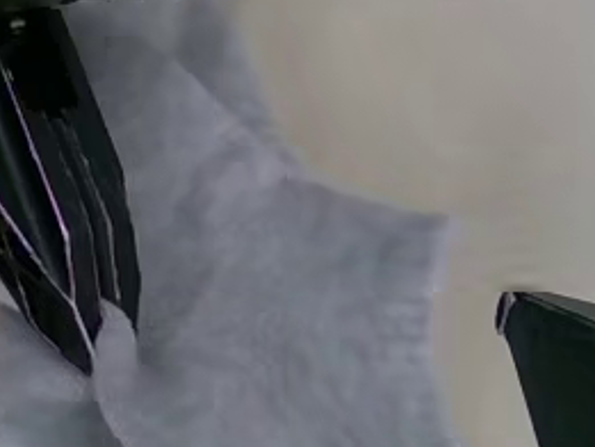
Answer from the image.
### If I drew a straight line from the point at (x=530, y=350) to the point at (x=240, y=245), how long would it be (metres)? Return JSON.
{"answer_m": 0.104}

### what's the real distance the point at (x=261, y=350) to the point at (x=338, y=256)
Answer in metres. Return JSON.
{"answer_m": 0.029}

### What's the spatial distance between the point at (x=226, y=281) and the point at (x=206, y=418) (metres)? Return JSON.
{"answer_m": 0.033}

